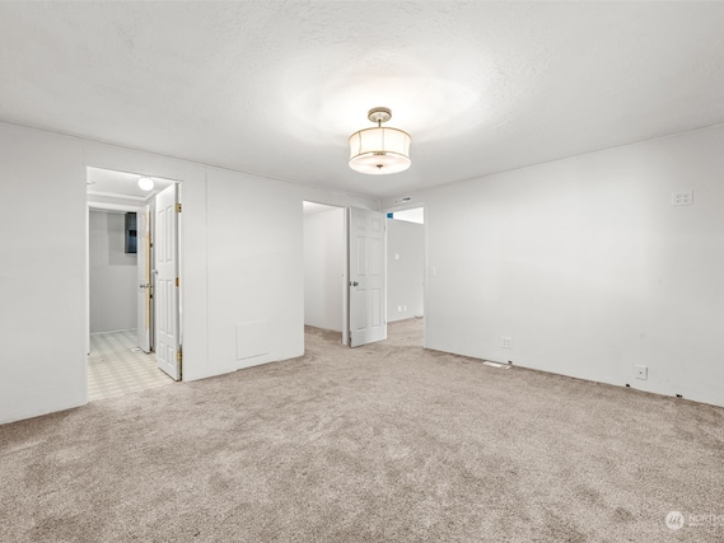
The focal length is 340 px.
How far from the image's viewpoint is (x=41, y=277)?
279cm

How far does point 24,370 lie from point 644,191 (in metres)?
5.83

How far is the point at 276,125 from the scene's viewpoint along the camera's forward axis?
2.84m

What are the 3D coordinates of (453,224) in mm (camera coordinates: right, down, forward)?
(1310, -678, 4878)

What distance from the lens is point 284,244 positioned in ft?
14.9

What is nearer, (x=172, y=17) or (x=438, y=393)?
(x=172, y=17)

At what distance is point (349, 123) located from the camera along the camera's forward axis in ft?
9.25

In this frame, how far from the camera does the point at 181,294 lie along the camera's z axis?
11.9 feet

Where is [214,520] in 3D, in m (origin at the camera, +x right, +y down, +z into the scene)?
(-0.71, 1.20, 1.60)

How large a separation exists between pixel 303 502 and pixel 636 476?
191 cm

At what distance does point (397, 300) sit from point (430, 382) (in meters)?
4.23

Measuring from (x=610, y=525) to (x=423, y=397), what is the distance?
1.70 metres

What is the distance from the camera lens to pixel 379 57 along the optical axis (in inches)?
76.6

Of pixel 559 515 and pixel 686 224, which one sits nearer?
pixel 559 515

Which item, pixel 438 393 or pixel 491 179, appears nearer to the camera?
pixel 438 393

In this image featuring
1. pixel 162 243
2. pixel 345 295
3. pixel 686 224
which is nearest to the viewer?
pixel 686 224

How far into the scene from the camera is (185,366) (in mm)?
3602

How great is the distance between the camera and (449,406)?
118 inches

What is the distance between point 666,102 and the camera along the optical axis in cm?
258

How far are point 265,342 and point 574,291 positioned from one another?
3.71 meters

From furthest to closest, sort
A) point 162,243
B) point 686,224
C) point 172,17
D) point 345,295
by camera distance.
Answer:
point 345,295 → point 162,243 → point 686,224 → point 172,17

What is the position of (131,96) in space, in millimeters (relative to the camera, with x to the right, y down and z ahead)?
(-1622, -1234, 2313)

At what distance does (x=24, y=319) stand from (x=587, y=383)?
5305mm
